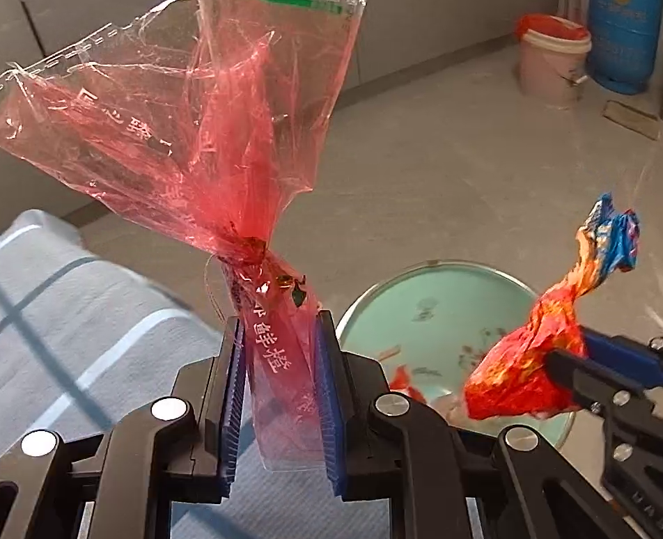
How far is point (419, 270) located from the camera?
39.1 centimetres

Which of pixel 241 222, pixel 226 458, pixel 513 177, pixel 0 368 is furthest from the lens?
pixel 513 177

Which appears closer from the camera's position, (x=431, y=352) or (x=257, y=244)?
(x=257, y=244)

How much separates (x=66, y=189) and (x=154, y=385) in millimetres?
976

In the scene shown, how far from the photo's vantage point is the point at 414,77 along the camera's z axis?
138.7cm

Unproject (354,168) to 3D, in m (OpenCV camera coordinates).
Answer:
(0.063, -0.268, 1.128)

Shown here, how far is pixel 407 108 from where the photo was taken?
1297mm

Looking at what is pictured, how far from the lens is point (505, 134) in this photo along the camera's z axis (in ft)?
3.839

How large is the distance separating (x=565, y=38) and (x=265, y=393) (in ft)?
4.849

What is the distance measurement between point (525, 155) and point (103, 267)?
1.128 m

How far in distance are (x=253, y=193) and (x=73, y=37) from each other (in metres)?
0.978

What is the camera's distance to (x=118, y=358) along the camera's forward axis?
24.4 cm

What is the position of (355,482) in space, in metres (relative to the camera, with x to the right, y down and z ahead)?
(0.005, 0.036, 0.067)

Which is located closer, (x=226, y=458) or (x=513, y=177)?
(x=226, y=458)

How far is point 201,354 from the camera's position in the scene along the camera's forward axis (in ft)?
0.812

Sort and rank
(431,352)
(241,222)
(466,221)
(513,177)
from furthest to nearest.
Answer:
(513,177) → (466,221) → (431,352) → (241,222)

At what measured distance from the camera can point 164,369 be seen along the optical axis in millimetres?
239

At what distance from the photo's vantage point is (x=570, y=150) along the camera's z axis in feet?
3.621

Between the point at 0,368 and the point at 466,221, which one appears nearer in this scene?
the point at 0,368

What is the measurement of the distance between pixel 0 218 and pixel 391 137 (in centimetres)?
112.5

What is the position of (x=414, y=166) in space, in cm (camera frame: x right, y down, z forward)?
(22.4, -26.8, 111.3)

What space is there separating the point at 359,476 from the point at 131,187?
0.074 metres

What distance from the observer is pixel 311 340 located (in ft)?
0.359
